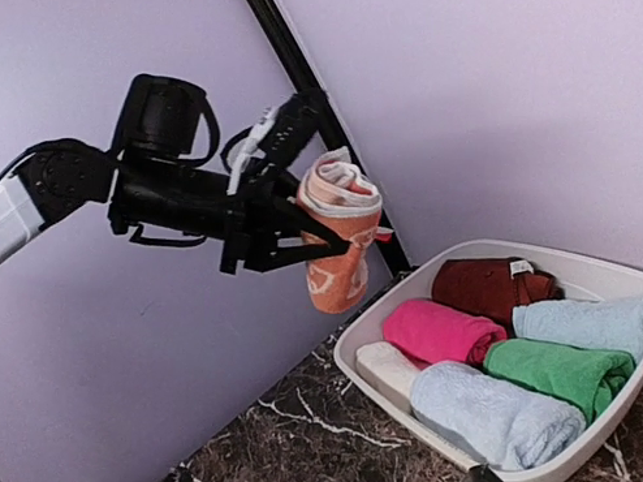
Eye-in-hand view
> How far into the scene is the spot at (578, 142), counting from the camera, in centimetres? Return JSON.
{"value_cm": 42.8}
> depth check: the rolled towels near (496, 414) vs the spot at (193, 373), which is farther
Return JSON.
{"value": "spot at (193, 373)"}
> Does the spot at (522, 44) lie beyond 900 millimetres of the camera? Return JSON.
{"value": false}
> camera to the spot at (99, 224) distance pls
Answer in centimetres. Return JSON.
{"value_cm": 58.7}
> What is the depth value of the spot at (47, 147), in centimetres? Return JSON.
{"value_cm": 30.7}
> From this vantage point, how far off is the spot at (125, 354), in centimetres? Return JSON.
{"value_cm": 61.2}
